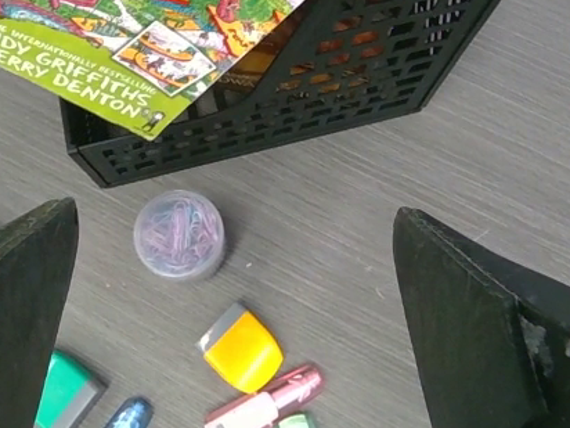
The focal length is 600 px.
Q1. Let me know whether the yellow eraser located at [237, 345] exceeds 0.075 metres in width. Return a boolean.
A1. False

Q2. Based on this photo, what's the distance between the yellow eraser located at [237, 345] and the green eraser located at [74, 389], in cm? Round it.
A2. Around 11 centimetres

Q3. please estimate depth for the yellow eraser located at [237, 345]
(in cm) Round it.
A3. Around 40 centimetres

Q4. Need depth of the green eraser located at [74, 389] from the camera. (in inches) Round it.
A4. Around 16 inches

